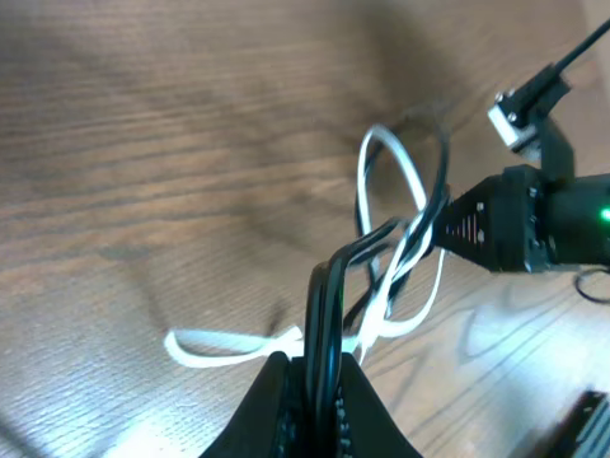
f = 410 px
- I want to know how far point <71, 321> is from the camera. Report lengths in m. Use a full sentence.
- Point <71, 321> lies at roughly 0.247 m from the camera.
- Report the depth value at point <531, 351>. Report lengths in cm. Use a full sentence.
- Point <531, 351> has a depth from the camera of 49.6 cm.
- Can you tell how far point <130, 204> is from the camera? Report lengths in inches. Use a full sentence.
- Point <130, 204> lies at roughly 10.7 in from the camera.
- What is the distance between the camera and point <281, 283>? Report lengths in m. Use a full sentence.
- The depth of point <281, 283> is 0.325 m.
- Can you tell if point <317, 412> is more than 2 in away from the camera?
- yes
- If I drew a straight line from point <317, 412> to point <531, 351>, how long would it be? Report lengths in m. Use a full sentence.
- The segment joining point <317, 412> and point <531, 351> has a length of 0.517 m.
